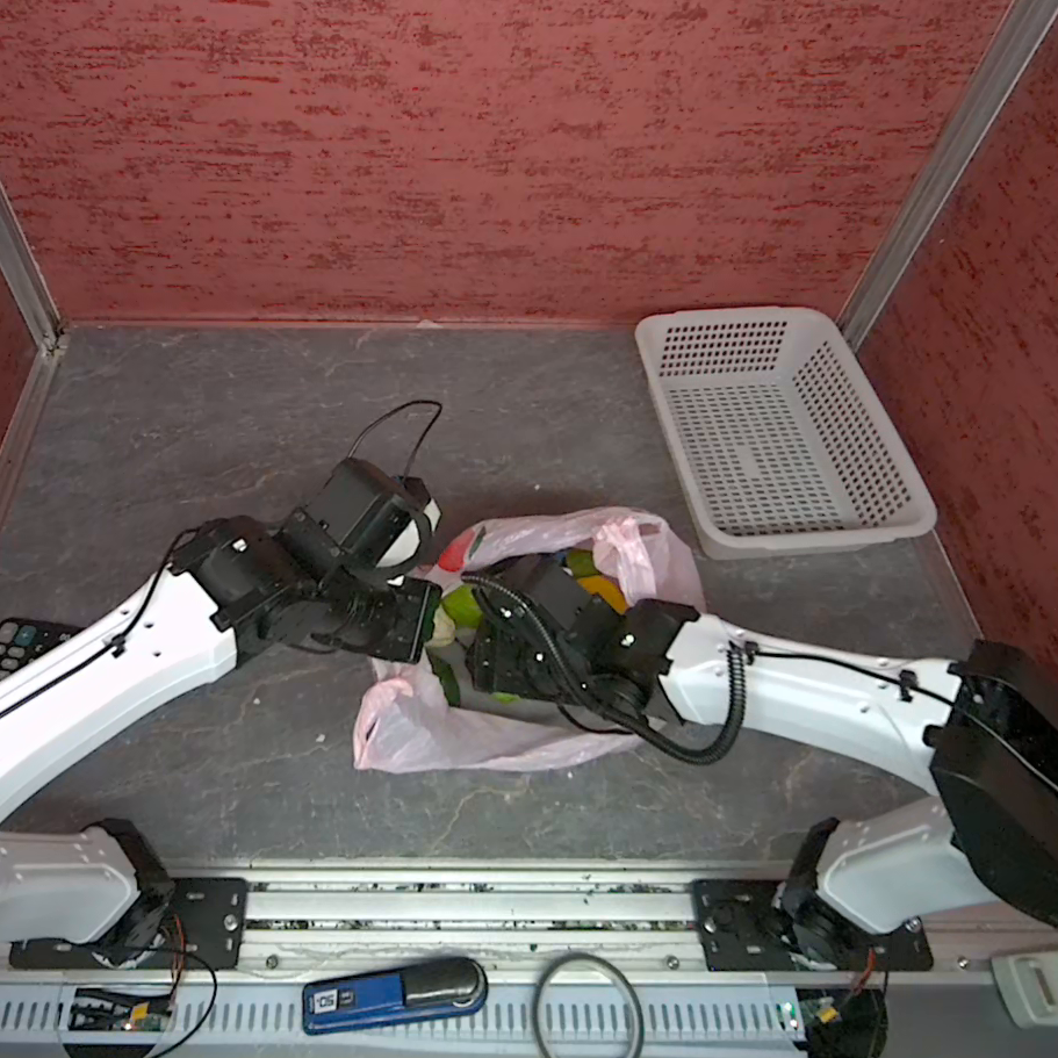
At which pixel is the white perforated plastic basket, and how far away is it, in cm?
(775, 429), 112.2 cm
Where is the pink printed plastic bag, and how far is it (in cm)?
(408, 720), 67.1 cm
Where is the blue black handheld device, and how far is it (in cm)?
(452, 984), 67.7 cm
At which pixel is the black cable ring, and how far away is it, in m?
(638, 1006), 0.710 m
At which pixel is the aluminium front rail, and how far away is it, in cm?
(135, 927), 64.3 cm
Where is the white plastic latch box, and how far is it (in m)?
(1044, 987), 0.695 m
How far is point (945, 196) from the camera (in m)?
1.070
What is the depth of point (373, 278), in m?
1.203
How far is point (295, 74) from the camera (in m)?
0.959
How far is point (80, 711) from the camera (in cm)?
45.0
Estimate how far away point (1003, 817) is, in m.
0.439
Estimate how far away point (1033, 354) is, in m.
0.927
